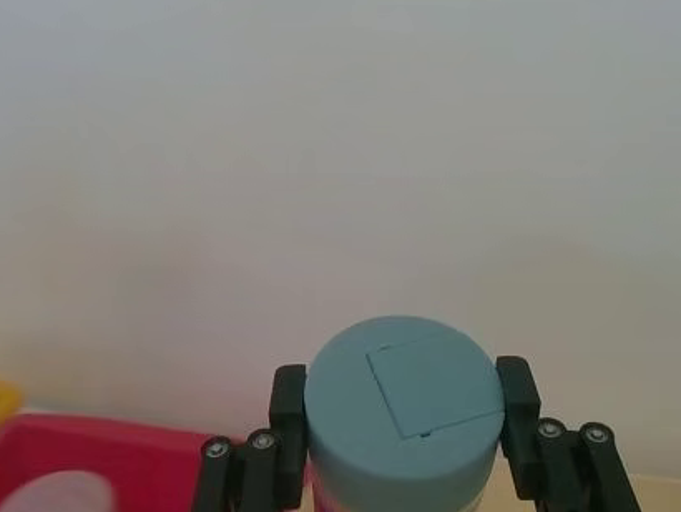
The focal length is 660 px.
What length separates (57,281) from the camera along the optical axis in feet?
1.433

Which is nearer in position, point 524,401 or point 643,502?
point 524,401

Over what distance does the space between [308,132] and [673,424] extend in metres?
0.263

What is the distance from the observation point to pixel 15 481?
0.372 m

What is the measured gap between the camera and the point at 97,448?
363 mm

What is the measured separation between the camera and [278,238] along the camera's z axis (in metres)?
0.375

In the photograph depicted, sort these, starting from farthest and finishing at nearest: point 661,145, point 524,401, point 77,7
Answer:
point 77,7 > point 661,145 > point 524,401

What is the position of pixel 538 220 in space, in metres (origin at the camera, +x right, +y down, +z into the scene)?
(0.101, -0.018, 0.327)

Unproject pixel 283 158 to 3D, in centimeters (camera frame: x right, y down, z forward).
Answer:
(-3.0, -5.2, 34.9)

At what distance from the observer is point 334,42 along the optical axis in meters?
0.311

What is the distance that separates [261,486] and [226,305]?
0.275 metres

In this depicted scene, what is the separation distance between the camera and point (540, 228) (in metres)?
0.328

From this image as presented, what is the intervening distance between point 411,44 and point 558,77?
70mm

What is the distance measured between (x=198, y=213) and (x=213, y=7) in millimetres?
118

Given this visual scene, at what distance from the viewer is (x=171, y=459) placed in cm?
35.7

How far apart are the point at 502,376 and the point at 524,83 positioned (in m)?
0.183

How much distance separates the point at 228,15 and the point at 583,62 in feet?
0.557

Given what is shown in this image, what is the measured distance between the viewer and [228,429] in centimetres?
45.8

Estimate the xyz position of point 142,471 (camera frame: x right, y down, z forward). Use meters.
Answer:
(-0.108, 0.117, 0.363)

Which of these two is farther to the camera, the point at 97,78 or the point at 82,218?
the point at 82,218

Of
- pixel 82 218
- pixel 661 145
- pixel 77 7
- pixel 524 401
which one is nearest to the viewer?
pixel 524 401

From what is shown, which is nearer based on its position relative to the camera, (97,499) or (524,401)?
(524,401)

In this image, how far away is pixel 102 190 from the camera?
0.395 metres
